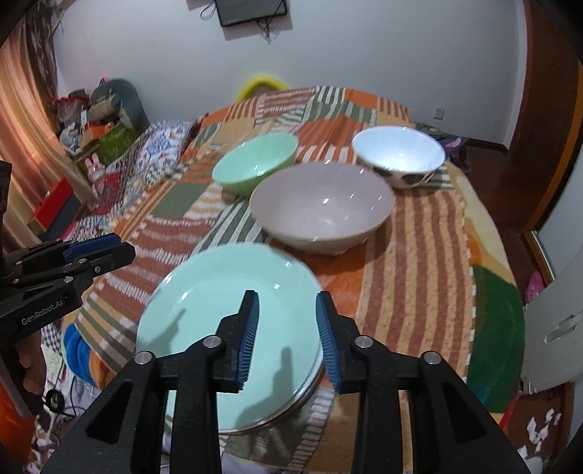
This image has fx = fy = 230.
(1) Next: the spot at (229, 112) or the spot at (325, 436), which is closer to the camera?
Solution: spot at (325, 436)
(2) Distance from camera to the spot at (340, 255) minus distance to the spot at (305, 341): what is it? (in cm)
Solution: 6.9
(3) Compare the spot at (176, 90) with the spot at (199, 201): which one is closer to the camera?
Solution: spot at (199, 201)
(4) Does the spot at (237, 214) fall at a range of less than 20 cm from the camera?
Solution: no
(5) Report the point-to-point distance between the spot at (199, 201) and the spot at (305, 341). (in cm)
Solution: 31.2
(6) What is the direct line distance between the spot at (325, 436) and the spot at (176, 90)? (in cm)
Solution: 179.7
